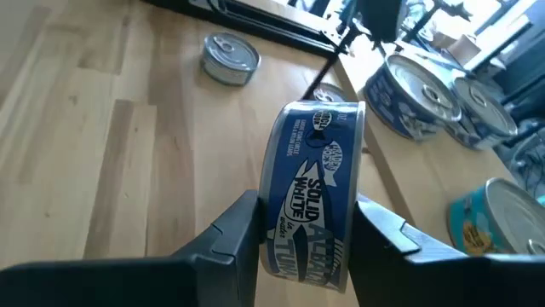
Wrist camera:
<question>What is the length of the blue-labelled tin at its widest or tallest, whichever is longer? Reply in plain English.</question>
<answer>End to end, the blue-labelled tin spans about 69 mm.</answer>
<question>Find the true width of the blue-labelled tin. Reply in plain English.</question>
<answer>The real width of the blue-labelled tin is roughly 33 mm.</answer>
